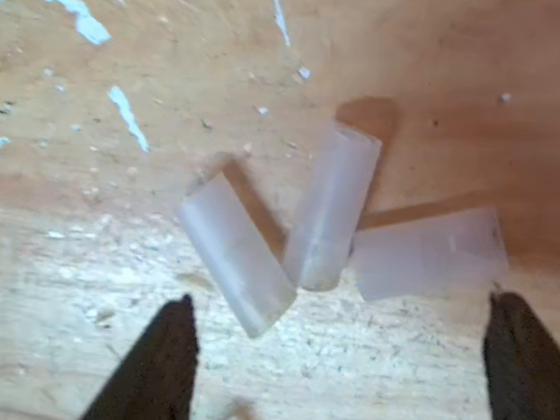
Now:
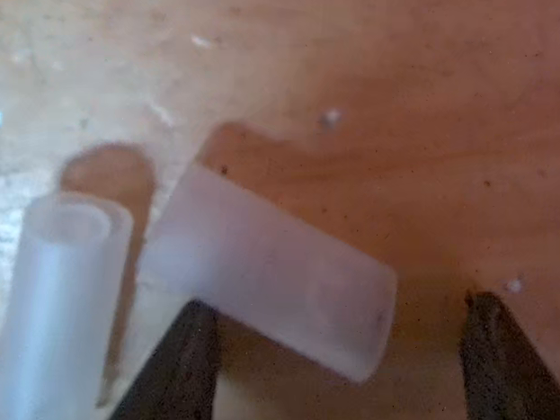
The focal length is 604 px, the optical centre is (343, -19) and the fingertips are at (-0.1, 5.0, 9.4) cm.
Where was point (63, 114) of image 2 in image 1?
[344, 76]
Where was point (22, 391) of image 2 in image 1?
[316, 229]
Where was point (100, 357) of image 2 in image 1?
[356, 223]
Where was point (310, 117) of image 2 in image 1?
[492, 96]
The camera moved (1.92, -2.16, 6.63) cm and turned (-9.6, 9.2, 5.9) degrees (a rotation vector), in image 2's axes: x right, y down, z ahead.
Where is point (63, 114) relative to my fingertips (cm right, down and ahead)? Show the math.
In image 1: (344, 76)
Lens distortion: small
Corrected for the turn = (344, 76) rotated by (9.6, -9.2, -5.9) degrees = (251, -21)
Shift in x = 251 - 63 = 188 px
Pixels from centre = 251 - 343 = -92 px
Depth = (focal length × move right - pixels from centre × move ahead) / shift = (604 × 1.92 - (-92) × 6.63) / 188 = (1159.68 - (-609.96)) / 188 = 1769.64 / 188 = 9.4 cm
Right of the camera ≈ -4.4 cm
Down from the camera ≈ 1.9 cm
Offset = (right, down, depth) - fingertips = (-4.4, 1.9, 9.4) - (-0.1, 5.0, 9.4) = (-4.3, -3.1, 0.0) cm
Would the fingertips close on that exact spot? no
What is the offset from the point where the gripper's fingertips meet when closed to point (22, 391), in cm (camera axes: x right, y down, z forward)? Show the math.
In image 1: (316, 229)
Lens distortion: small
Corrected for the turn = (316, 229) rotated by (9.6, -9.2, -5.9) degrees = (241, 127)
Shift in y = 127 - 391 = -264 px
Pixels from centre = 127 - (-19) = 146 px
Depth = (focal length × move down - pixels from centre × move ahead) / shift = (604 × (-2.16) - 146 × 6.63) / (-264) = (-1304.64 - 967.98) / (-264) = -2272.62 / (-264) = 8.6 cm
Right of the camera ≈ -4.6 cm
Down from the camera ≈ 5.5 cm
Offset = (right, down, depth) - fingertips = (-4.6, 5.5, 8.6) - (-0.1, 5.0, 9.4) = (-4.5, 0.5, -0.8) cm
Would the fingertips close on that exact spot? maybe
